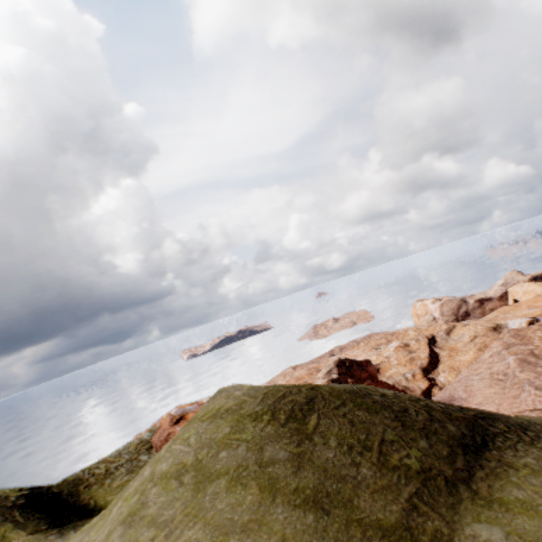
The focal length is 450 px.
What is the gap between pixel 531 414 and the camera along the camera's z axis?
29986 millimetres

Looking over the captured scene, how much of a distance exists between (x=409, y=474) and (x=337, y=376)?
20.3 m

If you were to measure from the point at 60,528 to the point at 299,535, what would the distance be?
72.5 feet

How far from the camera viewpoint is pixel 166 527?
14624 mm

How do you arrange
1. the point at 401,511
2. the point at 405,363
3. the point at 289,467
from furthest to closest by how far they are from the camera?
the point at 405,363 → the point at 289,467 → the point at 401,511

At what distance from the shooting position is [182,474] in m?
16.8

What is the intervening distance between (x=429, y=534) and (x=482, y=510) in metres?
2.34

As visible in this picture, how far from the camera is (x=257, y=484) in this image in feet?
47.8

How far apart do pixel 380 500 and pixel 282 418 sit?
17.9 feet

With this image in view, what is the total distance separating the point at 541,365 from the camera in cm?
3675

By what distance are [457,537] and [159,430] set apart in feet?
103

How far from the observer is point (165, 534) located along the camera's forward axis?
47.0ft

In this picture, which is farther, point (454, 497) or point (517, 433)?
point (517, 433)

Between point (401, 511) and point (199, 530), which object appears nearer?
point (401, 511)

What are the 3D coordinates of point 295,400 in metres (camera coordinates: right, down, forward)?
(1.08, 5.68, 18.65)

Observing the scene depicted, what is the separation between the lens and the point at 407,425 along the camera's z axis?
17.5 m

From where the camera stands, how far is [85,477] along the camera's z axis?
114 ft

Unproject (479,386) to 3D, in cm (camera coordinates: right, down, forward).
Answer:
(2089, 1166, 4094)

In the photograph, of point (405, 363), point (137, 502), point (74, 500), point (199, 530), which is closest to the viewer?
point (199, 530)

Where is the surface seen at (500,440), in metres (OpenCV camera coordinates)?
(10.25, 7.62, 17.77)

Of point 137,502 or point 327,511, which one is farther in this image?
point 137,502

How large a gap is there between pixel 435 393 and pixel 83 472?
3542 centimetres

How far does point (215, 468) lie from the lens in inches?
633
